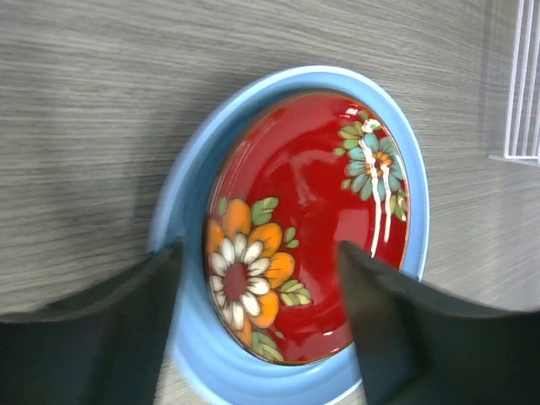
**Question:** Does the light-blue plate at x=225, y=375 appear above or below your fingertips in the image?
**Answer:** below

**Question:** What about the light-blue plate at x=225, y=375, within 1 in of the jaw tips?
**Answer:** no

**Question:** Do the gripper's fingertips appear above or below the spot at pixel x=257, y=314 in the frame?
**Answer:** above

